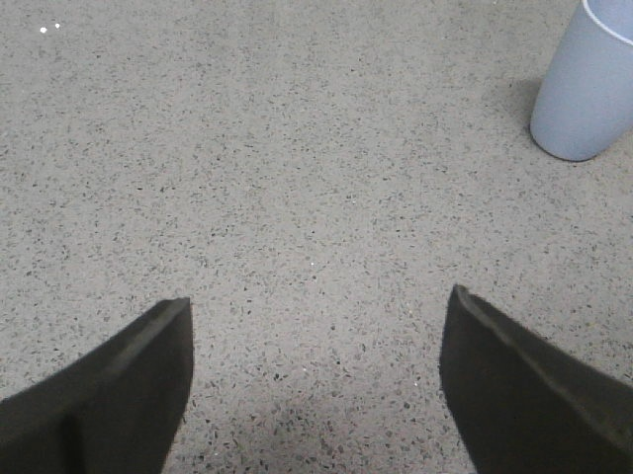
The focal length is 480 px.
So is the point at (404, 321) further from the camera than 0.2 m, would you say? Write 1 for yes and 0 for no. 1
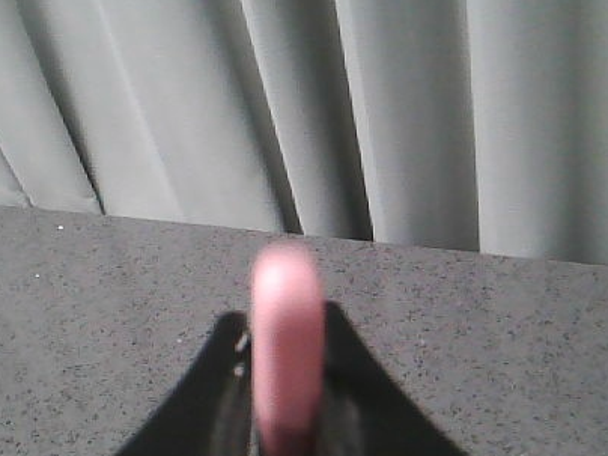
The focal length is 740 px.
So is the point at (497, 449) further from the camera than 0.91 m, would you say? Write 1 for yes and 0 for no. 0
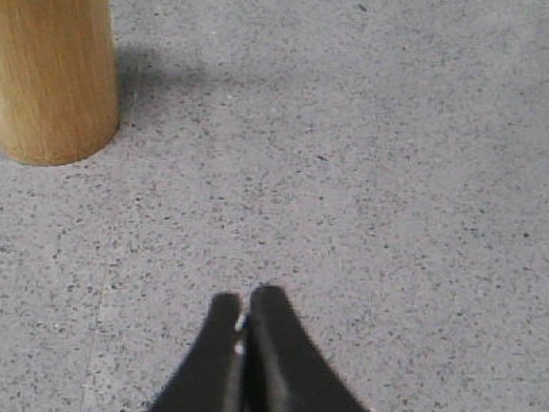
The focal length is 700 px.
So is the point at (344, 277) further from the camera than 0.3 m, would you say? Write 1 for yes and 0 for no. 1
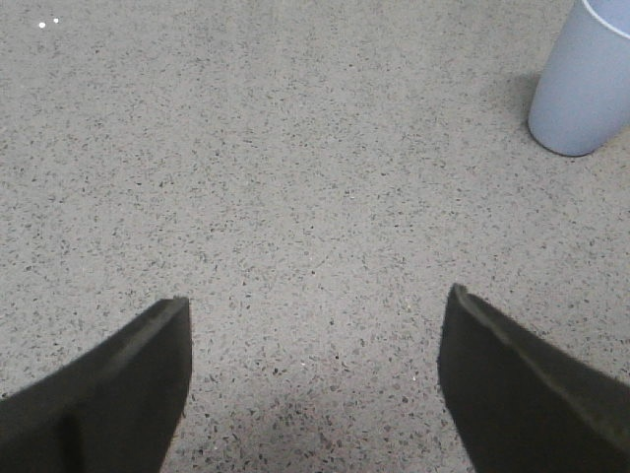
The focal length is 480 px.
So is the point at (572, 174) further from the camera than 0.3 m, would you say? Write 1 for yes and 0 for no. 1
